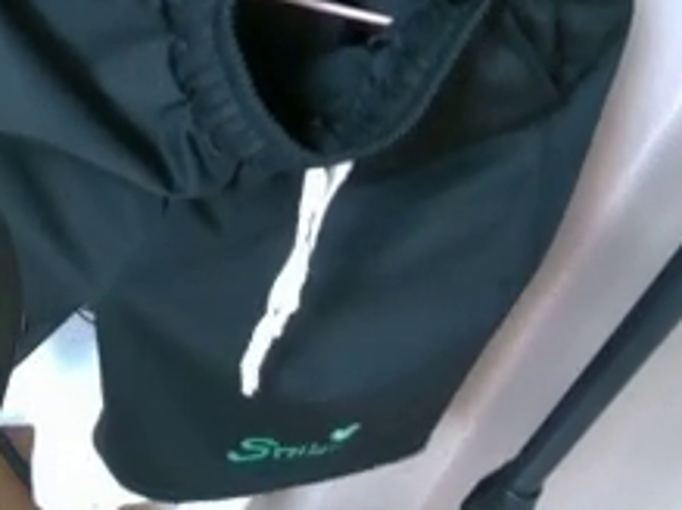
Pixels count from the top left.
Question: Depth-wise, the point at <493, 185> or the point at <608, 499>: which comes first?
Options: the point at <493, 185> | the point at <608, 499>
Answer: the point at <493, 185>

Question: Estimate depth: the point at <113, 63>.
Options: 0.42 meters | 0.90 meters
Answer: 0.42 meters

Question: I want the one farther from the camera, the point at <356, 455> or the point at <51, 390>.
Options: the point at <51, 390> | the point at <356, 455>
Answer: the point at <51, 390>

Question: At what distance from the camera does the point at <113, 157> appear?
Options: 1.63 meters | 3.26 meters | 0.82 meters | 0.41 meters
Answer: 0.41 meters

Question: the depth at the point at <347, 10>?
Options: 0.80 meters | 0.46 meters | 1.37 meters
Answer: 0.46 meters

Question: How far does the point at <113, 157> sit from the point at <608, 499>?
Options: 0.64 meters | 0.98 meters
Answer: 0.64 meters

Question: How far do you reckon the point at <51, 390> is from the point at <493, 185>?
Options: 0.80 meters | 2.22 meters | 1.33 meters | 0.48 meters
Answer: 0.48 meters

